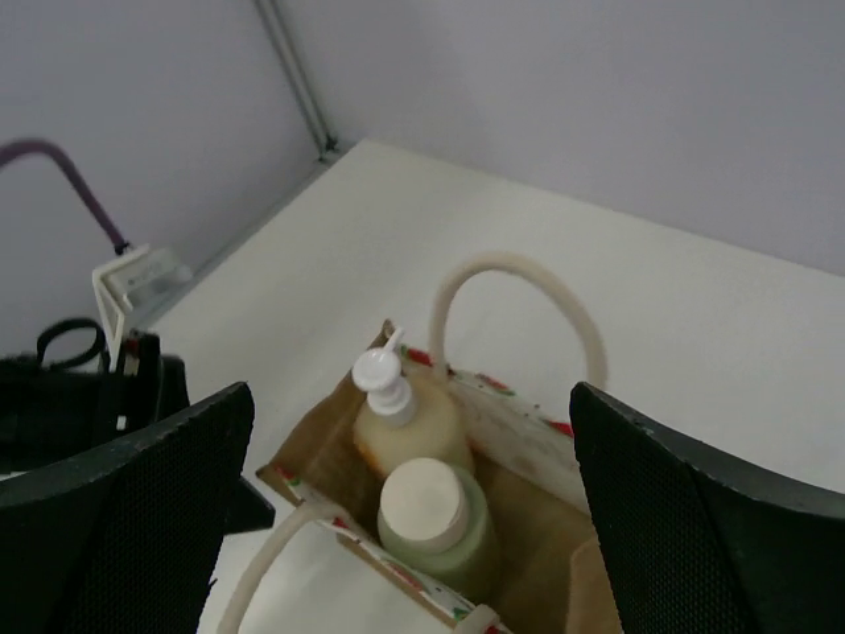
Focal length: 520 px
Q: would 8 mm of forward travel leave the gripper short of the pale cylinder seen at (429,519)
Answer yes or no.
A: yes
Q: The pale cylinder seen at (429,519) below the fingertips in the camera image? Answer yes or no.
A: yes
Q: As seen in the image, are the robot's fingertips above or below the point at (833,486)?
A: above
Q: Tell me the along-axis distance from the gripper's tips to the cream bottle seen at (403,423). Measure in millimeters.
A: 92 mm
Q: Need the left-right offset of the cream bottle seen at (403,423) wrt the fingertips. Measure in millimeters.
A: left by 9 mm
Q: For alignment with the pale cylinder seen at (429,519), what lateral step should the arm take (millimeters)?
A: right by 8 mm
